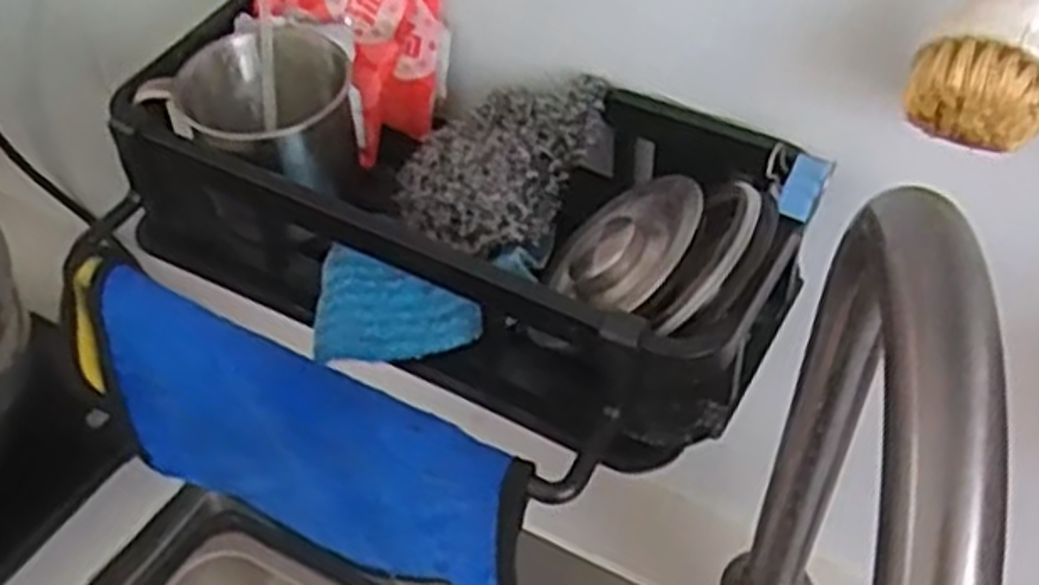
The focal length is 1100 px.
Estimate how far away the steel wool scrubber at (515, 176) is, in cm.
47.0
